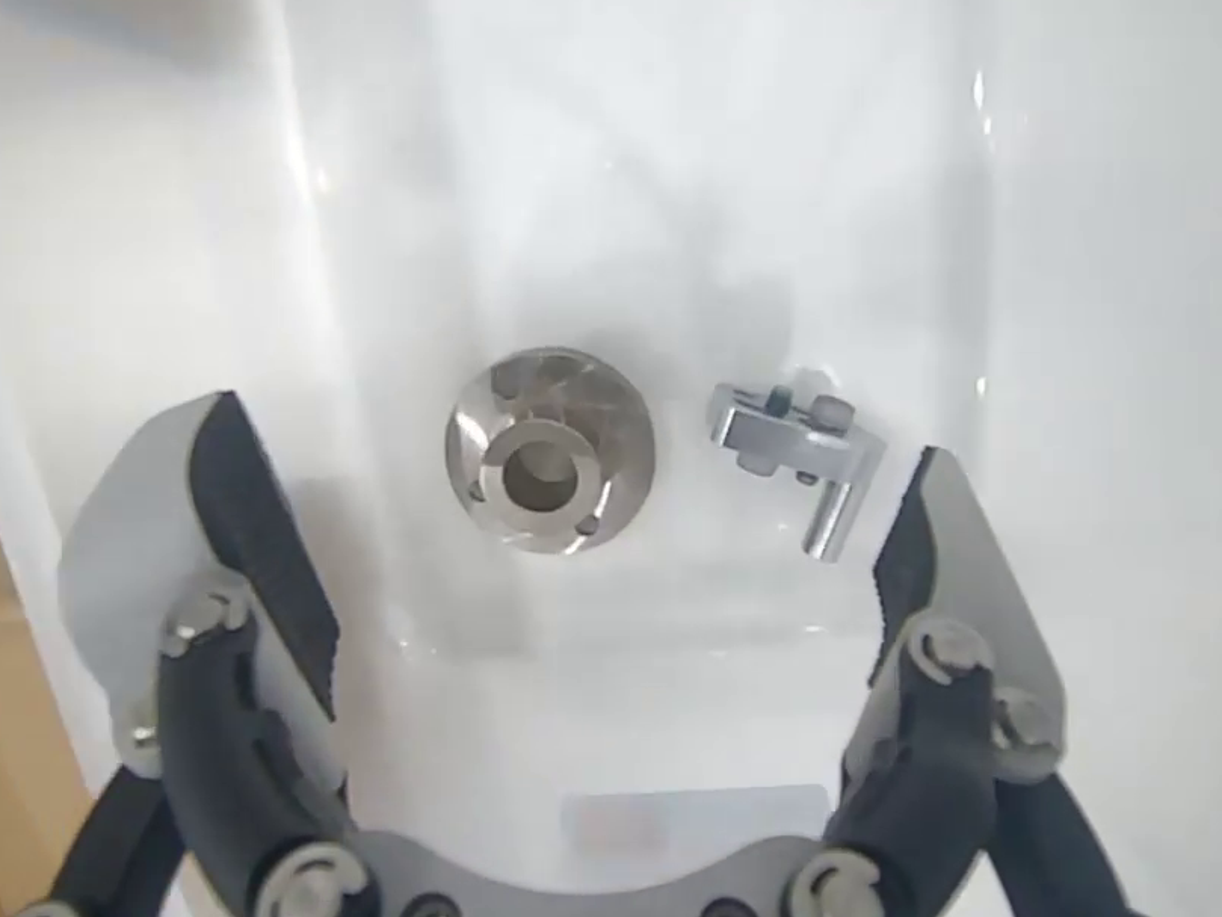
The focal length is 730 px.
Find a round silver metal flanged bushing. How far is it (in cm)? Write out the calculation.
Location: (547, 443)
Endpoints: (446, 450), (654, 450)
Span in pixels = 654 - 446 = 208 px
Physical span: about 5.1 cm
Depth = focal length * physical span / span in pixels = 730 * 5.1 / 208 = 17.9 cm
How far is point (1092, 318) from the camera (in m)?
0.170
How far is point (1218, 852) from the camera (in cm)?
20.6
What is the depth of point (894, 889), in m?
0.062
